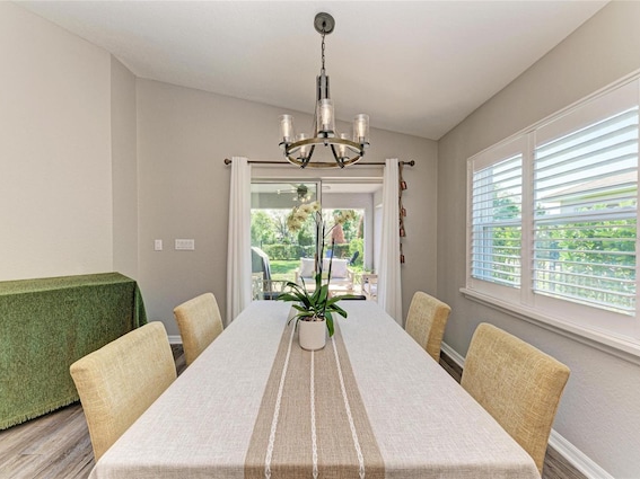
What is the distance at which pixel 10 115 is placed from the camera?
221 cm

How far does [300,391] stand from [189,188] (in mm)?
2963

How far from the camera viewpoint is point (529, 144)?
2.06 meters

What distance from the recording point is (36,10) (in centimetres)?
231

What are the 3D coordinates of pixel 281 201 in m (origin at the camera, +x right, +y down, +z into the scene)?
(-0.43, -0.43, 3.53)

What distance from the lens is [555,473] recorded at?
1.61 meters

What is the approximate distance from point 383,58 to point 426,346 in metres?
1.88

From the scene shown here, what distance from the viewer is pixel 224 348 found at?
136cm

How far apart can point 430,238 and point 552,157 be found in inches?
68.7

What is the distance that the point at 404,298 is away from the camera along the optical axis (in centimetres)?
354

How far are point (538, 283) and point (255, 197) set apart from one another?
8.74 ft

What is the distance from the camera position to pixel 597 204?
5.16ft

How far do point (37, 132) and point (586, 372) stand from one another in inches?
153

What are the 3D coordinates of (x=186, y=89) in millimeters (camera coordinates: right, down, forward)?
(-1432, -1610, 3372)

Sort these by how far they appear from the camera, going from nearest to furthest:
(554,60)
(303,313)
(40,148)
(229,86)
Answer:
(303,313) → (554,60) → (40,148) → (229,86)

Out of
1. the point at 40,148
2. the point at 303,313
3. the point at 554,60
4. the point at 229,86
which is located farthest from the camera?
the point at 229,86

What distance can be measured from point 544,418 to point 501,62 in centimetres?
203

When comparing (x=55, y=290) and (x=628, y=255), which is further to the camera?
(x=55, y=290)

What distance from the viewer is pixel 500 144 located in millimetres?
2354

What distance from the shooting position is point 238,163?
332 cm

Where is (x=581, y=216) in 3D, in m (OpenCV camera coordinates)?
(1.34, -0.12, 1.65)

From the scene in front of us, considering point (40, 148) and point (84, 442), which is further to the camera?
point (40, 148)

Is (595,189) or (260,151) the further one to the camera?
(260,151)
